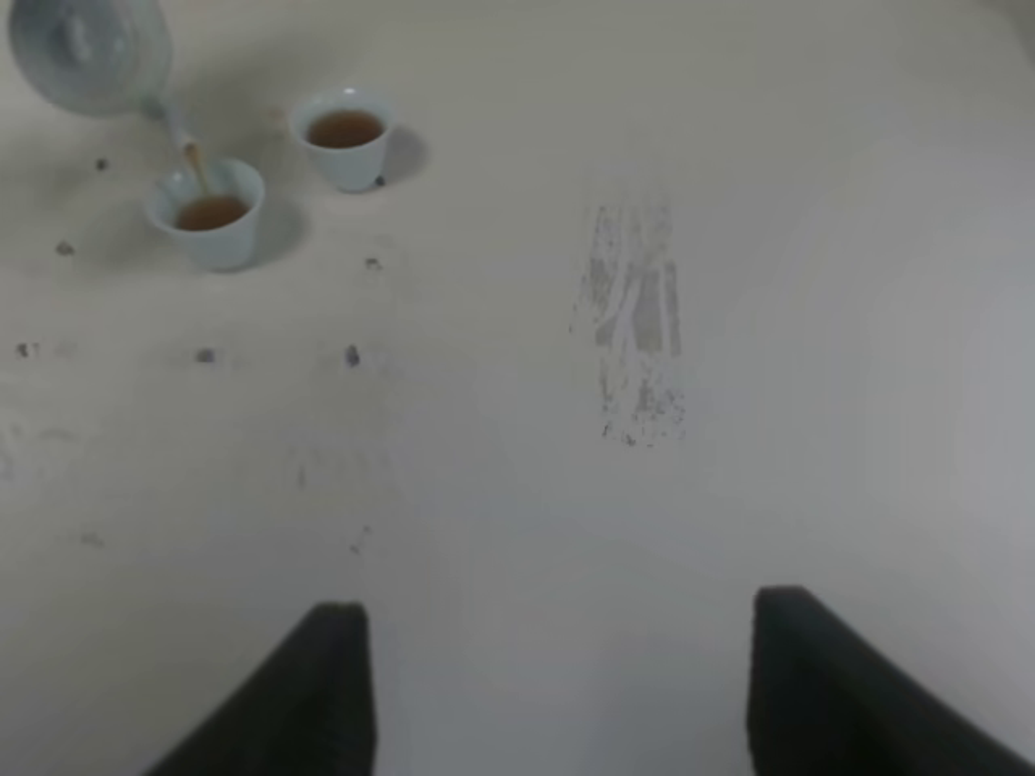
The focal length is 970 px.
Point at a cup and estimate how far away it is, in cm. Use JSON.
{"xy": [353, 168], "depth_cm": 52.8}
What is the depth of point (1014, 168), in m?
0.559
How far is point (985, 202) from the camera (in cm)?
54.2
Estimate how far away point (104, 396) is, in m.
0.462
